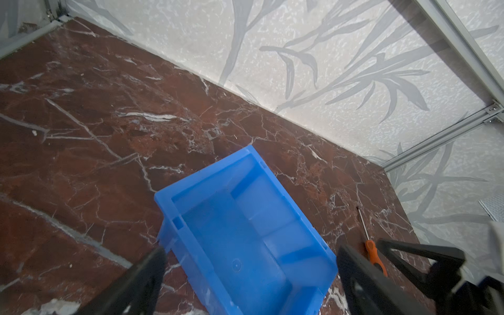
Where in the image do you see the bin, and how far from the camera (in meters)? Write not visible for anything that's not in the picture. (239, 245), 0.299 metres
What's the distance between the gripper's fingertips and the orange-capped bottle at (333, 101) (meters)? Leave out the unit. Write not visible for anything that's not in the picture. not visible
